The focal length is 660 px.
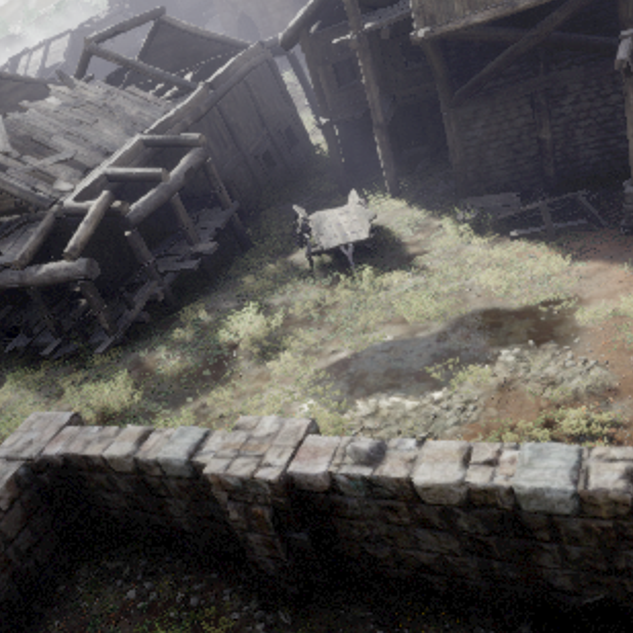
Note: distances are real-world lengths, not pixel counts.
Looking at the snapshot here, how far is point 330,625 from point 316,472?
2495 mm

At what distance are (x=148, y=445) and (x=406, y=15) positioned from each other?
15.4 metres

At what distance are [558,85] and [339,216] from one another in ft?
23.4

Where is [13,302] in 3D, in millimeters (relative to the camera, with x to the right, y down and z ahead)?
(-11044, -515, 22669)

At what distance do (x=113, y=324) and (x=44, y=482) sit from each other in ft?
25.4

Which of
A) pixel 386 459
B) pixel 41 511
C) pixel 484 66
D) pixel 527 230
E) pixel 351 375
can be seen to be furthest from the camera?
pixel 484 66

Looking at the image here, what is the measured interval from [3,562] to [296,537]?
5.31 m

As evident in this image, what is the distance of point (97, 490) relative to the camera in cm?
1115

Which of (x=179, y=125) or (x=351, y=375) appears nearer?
(x=351, y=375)

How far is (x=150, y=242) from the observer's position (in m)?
22.6

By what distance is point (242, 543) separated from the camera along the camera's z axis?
31.1 feet

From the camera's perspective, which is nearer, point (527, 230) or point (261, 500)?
point (261, 500)

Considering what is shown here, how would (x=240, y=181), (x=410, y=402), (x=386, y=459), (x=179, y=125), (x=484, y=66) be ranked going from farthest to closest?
1. (x=240, y=181)
2. (x=179, y=125)
3. (x=484, y=66)
4. (x=410, y=402)
5. (x=386, y=459)

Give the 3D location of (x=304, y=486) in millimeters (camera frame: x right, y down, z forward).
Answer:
(-199, 2320, 8834)

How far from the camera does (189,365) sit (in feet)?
54.6

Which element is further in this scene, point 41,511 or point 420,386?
point 420,386

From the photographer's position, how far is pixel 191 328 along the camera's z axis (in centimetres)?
1823

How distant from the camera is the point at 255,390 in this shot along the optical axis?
15.4 metres

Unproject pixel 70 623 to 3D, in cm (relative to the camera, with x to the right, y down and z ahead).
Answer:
(-413, 516, 1032)

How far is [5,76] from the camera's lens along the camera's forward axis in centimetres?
3415

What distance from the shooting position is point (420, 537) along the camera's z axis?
8.70 meters

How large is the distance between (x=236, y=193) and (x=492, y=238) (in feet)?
38.0

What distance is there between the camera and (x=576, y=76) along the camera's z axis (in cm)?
1985
